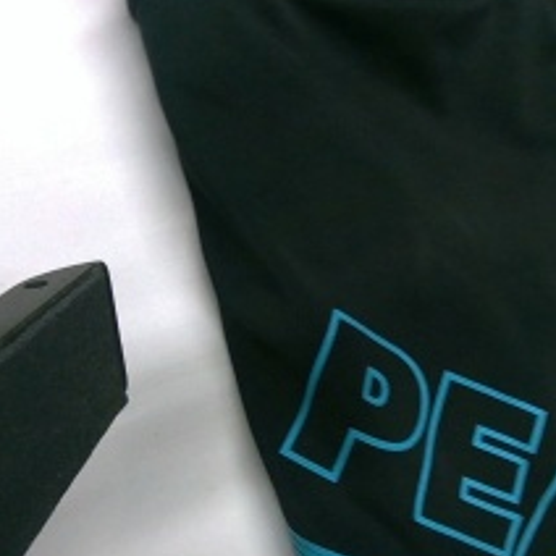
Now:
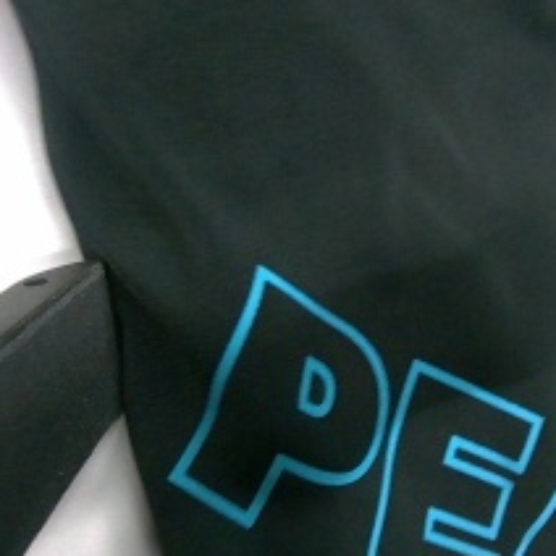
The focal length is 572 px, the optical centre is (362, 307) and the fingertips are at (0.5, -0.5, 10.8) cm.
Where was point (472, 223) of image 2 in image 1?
[482, 275]
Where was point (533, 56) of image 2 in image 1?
[518, 159]
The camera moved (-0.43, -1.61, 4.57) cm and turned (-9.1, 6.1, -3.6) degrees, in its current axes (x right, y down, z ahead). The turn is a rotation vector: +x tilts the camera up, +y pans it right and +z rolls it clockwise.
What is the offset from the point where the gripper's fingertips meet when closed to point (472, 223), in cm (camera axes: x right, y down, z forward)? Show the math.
Match in image 1: (482, 275)
Lens distortion: small
With the camera's turn undone = (482, 275) rotated by (9.1, -6.1, 3.6) degrees = (426, 189)
Parallax in x = 426 − 472 = -46 px
Pixels from centre = 426 − 362 = 64 px
Depth = (focal length × move right − pixels from centre × move ahead) / parallax = (572 × (-0.43) − 64 × 4.57) / (-46) = (-245.96 − 292.48) / (-46) = -538.44 / (-46) = 11.7 cm
Right of the camera = (x − centre x) × depth / focal length = (472 − 362) × 11.7 / 572 = 2.2 cm
Down from the camera = (y − centre y) × depth / focal length = (223 − 307) × 11.7 / 572 = -1.7 cm
Offset = (right, down, depth) − fingertips = (2.2, -1.7, 11.7) − (0.5, -0.5, 10.8) = (1.7, -1.2, 0.9) cm
Between the fingers? maybe
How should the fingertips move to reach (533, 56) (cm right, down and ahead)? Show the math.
Match in image 1: (518, 159)
Lens distortion: small
With the camera's turn undone = (518, 159) rotated by (9.1, -6.1, 3.6) degrees = (473, 71)
Parallax in x = 473 − 533 = -60 px
Pixels from centre = 473 − 362 = 111 px
Depth = (focal length × move right − pixels from centre × move ahead) / parallax = (572 × (-0.43) − 111 × 4.57) / (-60) = (-245.96 − 507.27) / (-60) = -753.23 / (-60) = 12.6 cm
Right of the camera = (x − centre x) × depth / focal length = (533 − 362) × 12.6 / 572 = 3.8 cm
Down from the camera = (y − centre y) × depth / focal length = (56 − 307) × 12.6 / 572 = -5.5 cm
Offset = (right, down, depth) − fingertips = (3.8, -5.5, 12.6) − (0.5, -0.5, 10.8) = (3.3, -5.0, 1.8) cm
Between the fingers? no
